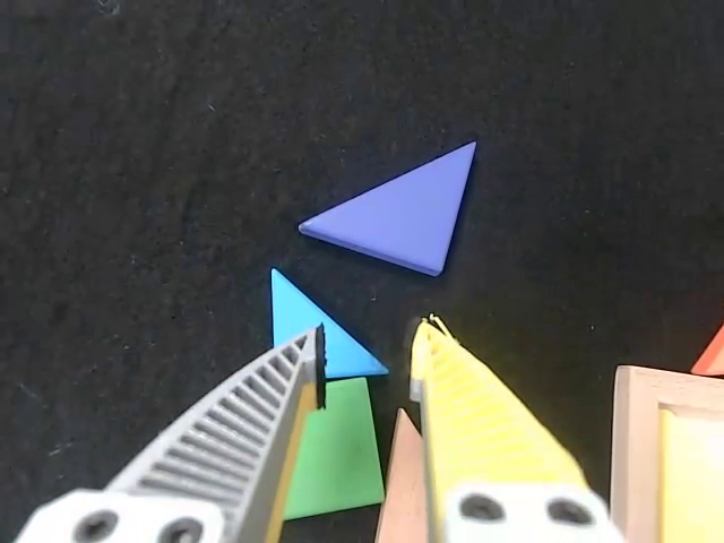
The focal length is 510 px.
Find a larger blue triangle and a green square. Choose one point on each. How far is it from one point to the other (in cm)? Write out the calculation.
Larger blue triangle: pixel (398, 223), depth ≈ 16.5 cm
Green square: pixel (337, 474), depth ≈ 14.5 cm
Offset across the image ≈ 7.5 cm
Depth offset = 16.5 - 14.5 = 2.0 cm
Distance = sqrt(offset across the image^2 + depth offset^2) = sqrt(7.5^2 + 2.0^2) = 7.8 cm
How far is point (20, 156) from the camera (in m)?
0.167
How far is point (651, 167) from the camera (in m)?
0.185
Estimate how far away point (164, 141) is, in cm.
17.2
